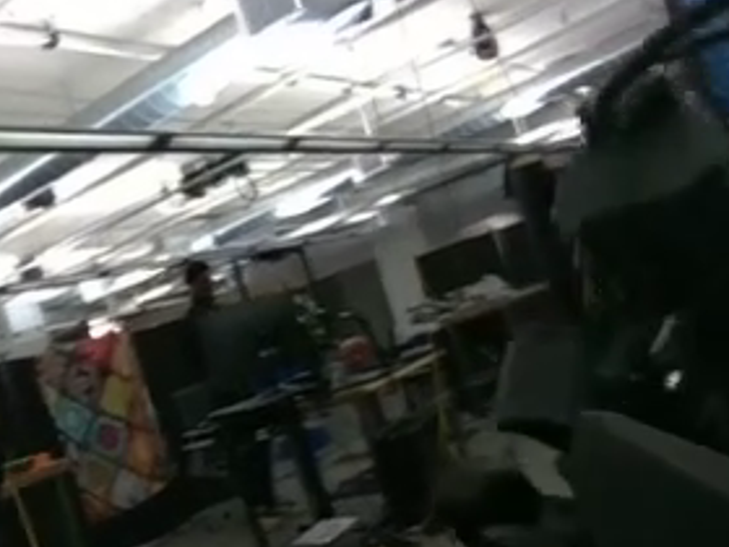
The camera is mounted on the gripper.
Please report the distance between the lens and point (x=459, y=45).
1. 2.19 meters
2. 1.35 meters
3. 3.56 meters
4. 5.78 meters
4. 5.78 meters
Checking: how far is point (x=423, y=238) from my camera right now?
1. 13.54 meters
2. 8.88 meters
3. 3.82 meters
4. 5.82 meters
4. 5.82 meters
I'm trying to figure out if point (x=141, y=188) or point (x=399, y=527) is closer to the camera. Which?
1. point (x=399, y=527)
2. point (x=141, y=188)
1. point (x=399, y=527)
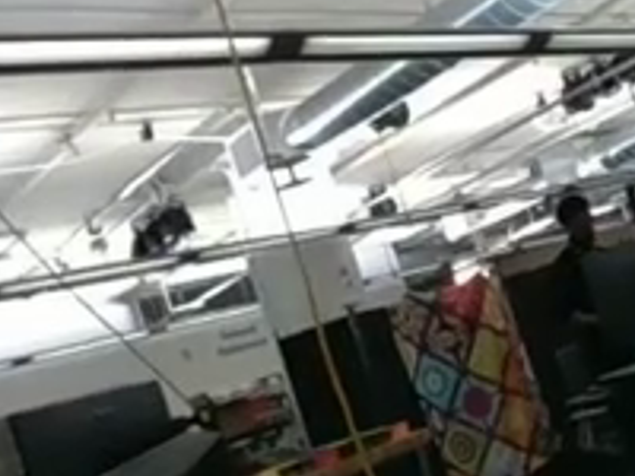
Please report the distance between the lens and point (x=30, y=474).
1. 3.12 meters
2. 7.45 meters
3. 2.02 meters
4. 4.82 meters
1. 3.12 meters
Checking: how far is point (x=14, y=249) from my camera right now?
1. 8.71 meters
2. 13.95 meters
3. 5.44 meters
3. 5.44 meters
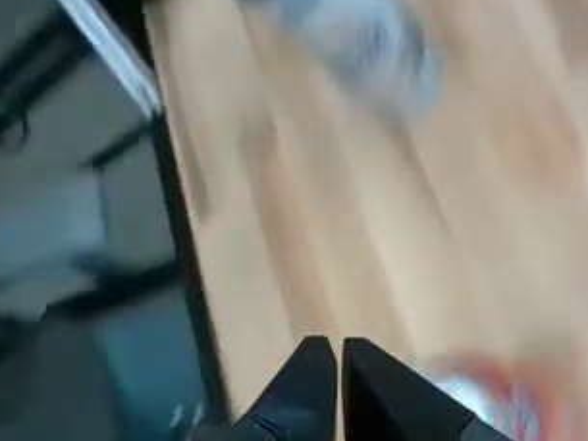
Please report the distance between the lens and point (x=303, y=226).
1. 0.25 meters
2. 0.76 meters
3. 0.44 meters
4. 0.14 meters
3. 0.44 meters
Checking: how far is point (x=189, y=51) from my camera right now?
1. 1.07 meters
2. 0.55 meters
2. 0.55 meters
